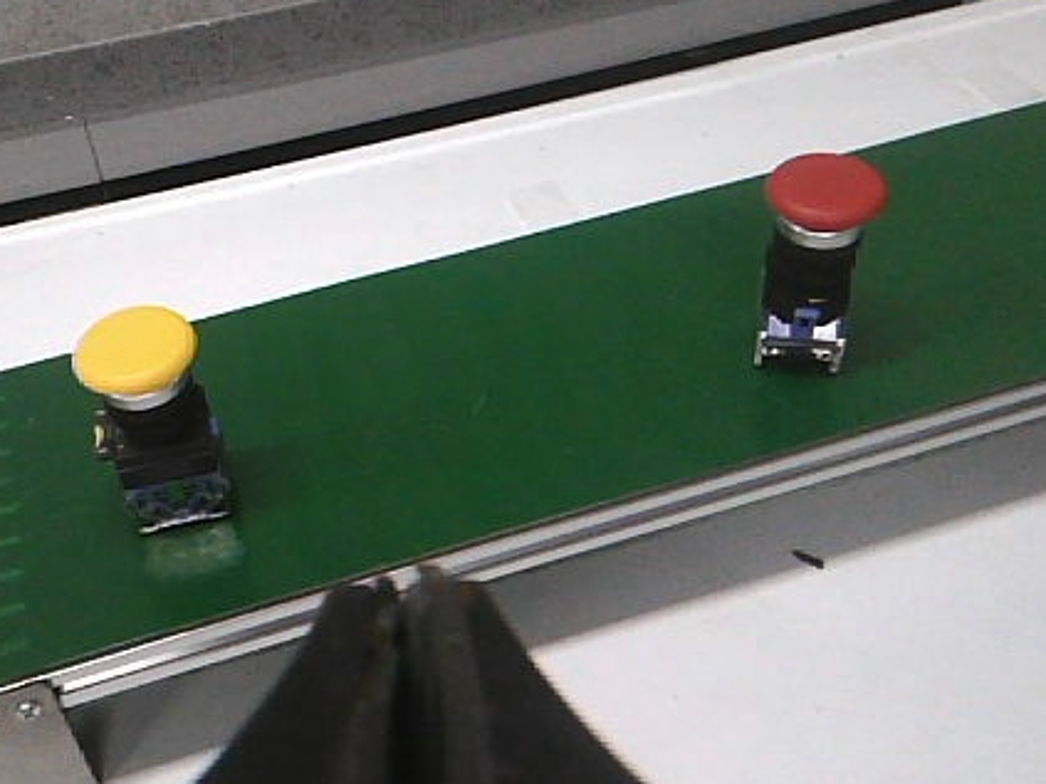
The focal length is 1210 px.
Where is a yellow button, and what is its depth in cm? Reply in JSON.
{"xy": [139, 349], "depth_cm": 37.4}
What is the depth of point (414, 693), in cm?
10.8
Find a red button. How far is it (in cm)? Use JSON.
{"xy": [827, 191], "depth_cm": 39.9}
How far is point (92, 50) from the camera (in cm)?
61.6
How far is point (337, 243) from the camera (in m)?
0.641
